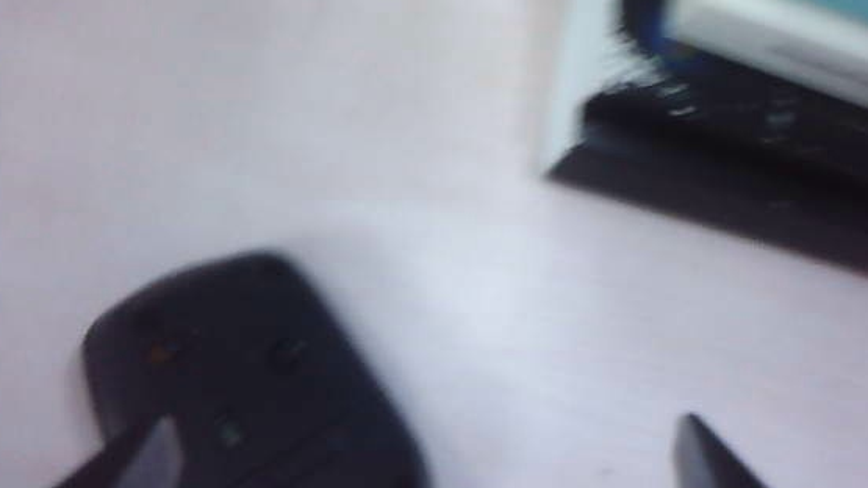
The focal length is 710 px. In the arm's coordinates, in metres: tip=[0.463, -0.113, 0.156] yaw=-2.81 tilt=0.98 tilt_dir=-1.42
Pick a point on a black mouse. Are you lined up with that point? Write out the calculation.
Black mouse: pixel (229, 348)
Going straight down, the gripper lands at: (354, 446)
Error right in the picture: about -0.032 m
Error up in the picture: about 0.021 m
Picture right, in the arm's axes = (cos(yaw), sin(yaw)) = (cos(-2.81), sin(-2.81)) = (-0.946, -0.326)
Picture up, in the arm's axes = (-sin(yaw), cos(yaw)) = (0.326, -0.946)
Move = error right * picture right + error up * picture up = -0.032 * (-0.946, -0.326) + 0.021 * (0.326, -0.946) = (0.037, -0.009) m
New position = tip + move = (0.463, -0.113) + (0.037, -0.009) = (0.500, -0.122) m
Distance to move = sqrt(0.037^2 + (-0.009)^2) = 0.038 m
Lined up (within 0.02 m)? 0.038 >= 0.02, so no
